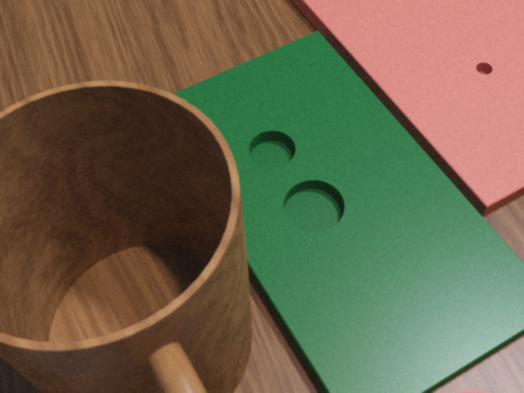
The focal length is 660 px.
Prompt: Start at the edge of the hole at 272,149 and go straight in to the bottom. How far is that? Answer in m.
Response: 0.008

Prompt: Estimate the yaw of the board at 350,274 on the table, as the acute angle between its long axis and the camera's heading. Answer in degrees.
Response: 27

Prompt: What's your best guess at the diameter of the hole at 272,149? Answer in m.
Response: 0.021

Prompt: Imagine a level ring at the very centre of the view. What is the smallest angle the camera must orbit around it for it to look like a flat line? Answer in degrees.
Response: 57

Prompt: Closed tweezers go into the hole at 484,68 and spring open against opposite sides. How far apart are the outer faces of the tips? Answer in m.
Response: 0.008

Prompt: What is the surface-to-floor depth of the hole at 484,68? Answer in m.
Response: 0.006

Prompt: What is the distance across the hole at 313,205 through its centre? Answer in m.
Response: 0.026

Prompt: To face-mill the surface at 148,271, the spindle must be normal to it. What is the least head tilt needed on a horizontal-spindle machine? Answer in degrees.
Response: 90

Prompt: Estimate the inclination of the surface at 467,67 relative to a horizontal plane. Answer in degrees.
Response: 0

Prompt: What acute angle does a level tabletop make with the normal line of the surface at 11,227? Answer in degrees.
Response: 1

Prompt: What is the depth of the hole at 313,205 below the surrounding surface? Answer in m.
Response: 0.007

